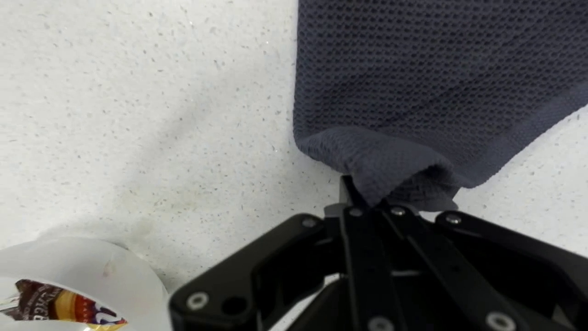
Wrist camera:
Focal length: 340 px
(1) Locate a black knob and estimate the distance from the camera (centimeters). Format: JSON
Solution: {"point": null, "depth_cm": null}
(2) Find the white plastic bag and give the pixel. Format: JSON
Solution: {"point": null}
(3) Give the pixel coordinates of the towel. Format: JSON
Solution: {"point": [427, 68]}
